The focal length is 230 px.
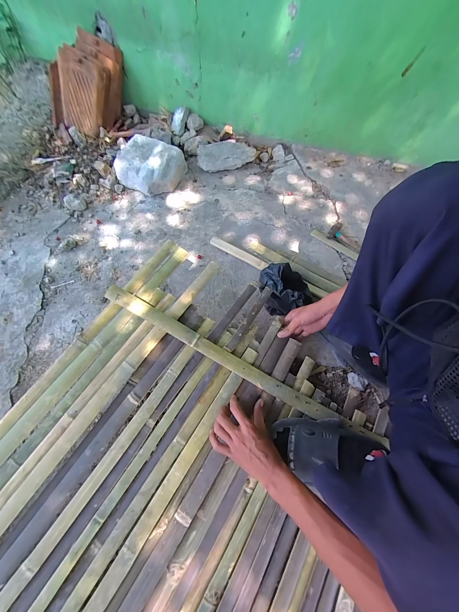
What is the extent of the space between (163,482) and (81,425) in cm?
20.7

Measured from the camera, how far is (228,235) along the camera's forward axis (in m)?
0.84

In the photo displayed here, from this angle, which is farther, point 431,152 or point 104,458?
point 431,152

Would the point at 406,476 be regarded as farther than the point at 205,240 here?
No

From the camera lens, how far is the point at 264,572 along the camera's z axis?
0.43 meters

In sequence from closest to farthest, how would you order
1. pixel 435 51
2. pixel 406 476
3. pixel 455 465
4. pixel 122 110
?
pixel 455 465 < pixel 406 476 < pixel 435 51 < pixel 122 110

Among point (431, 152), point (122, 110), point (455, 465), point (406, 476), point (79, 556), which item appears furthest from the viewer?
point (122, 110)

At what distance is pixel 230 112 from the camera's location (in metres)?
1.01

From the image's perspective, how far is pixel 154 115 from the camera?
3.788ft

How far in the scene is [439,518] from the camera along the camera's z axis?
15.2cm

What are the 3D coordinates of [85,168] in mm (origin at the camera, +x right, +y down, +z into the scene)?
(-646, -616, 1021)

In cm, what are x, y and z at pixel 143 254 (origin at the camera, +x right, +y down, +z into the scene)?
(-31.5, -18.8, 83.2)

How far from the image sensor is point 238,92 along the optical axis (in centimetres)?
94.4

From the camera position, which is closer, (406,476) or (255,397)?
(406,476)

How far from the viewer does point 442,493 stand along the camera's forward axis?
0.546 ft

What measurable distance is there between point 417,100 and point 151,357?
1.16m

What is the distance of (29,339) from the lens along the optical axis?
0.71m

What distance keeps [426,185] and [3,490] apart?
32.76 inches

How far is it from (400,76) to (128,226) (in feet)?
3.42

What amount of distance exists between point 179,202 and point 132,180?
209 millimetres

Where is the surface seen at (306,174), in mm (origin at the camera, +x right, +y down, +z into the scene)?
(319, -546, 944)

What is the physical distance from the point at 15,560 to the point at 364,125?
4.962 feet

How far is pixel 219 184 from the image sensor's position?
0.97 meters
